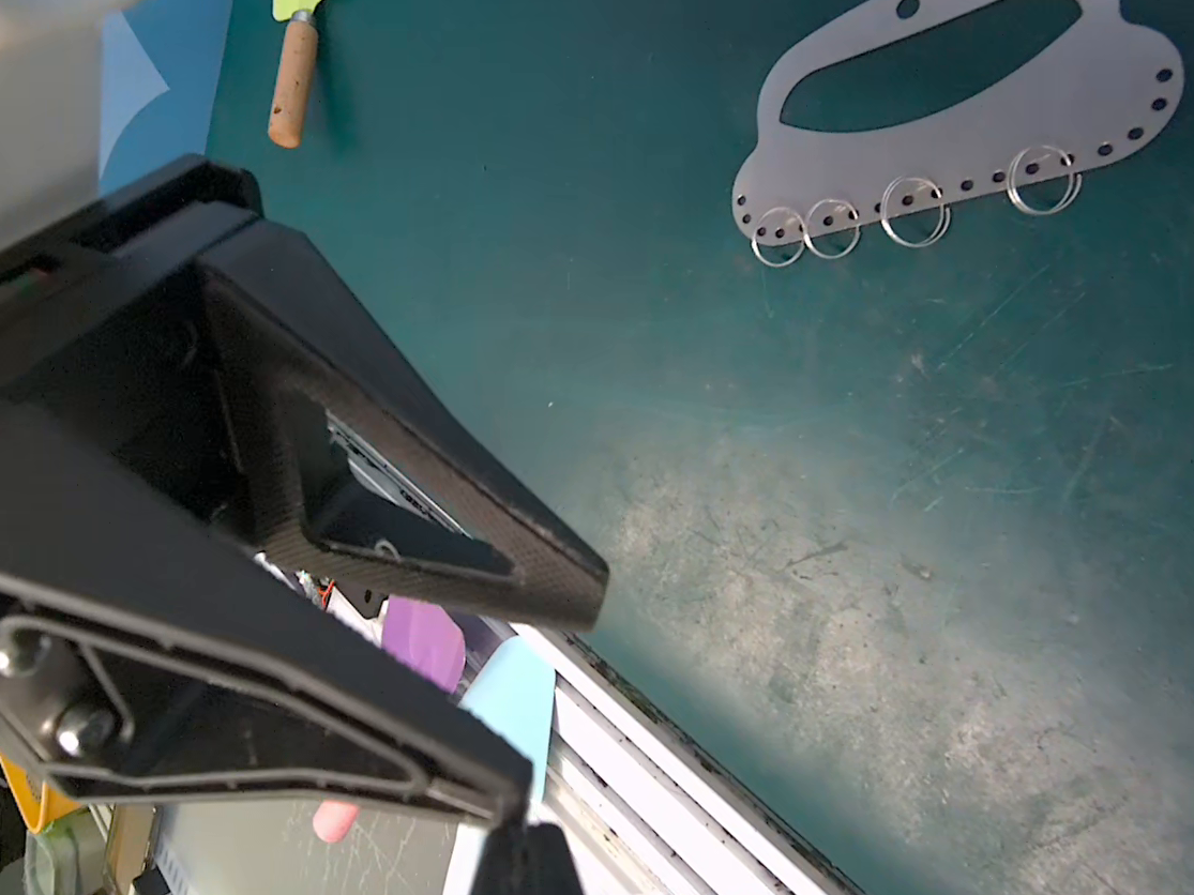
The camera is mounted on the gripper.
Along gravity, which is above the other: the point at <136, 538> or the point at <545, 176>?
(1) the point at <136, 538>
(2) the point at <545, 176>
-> (1)
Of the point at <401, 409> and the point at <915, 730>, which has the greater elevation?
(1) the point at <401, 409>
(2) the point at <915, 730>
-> (1)
